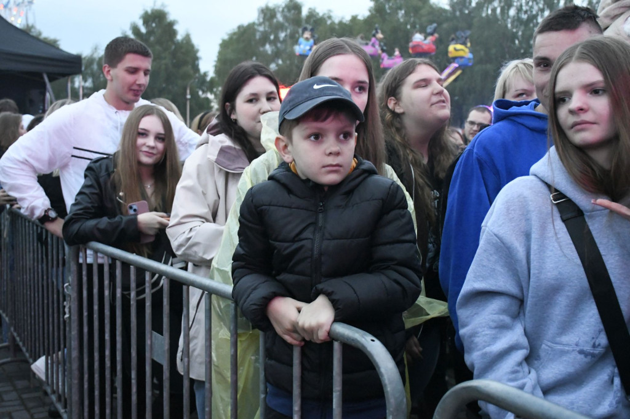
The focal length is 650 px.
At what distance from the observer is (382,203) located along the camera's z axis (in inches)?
76.4

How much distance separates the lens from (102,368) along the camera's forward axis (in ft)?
12.1

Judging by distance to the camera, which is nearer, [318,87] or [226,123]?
[318,87]

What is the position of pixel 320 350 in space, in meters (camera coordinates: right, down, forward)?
(0.01, 0.40, 1.86)

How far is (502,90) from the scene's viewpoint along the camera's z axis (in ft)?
13.0

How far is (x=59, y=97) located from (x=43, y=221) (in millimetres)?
58993

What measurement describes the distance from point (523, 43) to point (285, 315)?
61.2m

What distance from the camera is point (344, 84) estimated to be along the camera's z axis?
8.32 ft

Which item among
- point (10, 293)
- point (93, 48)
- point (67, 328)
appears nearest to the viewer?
point (67, 328)

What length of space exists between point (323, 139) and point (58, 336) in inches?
107

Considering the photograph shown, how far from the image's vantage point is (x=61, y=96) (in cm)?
5825

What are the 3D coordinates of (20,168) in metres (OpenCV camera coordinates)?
(-1.90, -0.27, 4.18)

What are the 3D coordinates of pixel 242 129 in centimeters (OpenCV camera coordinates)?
(-36, -39, 318)

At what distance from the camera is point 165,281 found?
8.04ft

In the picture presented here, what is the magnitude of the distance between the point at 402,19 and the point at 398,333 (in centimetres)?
6931

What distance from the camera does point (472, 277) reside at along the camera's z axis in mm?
1843

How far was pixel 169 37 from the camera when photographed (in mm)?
58656

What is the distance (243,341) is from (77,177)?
2.59 metres

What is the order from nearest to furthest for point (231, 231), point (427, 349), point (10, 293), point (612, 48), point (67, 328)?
point (612, 48) < point (231, 231) < point (427, 349) < point (67, 328) < point (10, 293)

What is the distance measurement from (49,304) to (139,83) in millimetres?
1583

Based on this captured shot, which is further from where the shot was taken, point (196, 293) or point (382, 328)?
point (196, 293)

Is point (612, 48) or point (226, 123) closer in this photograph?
point (612, 48)

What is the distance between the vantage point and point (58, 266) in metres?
3.99
